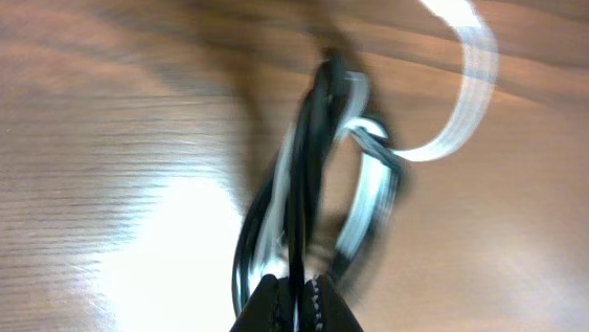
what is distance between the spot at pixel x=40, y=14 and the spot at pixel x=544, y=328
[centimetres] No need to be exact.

41

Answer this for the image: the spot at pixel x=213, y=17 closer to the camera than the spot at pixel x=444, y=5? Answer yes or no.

Yes.

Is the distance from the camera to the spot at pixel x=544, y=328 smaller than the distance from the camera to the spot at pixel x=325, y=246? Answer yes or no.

No.

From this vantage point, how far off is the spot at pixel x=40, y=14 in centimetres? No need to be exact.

14

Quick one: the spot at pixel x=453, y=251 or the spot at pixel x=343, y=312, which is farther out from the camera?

spot at pixel x=453, y=251

